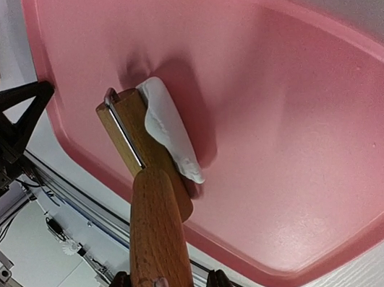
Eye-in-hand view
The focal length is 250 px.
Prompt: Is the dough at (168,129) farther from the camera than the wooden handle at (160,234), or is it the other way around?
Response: dough

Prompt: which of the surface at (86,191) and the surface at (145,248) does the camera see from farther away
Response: surface at (86,191)

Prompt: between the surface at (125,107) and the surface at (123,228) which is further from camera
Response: surface at (123,228)

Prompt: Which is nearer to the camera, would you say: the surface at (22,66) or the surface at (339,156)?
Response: surface at (339,156)

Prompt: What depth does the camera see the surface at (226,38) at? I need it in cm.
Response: 10.9

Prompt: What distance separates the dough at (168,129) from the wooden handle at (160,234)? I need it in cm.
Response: 6.3

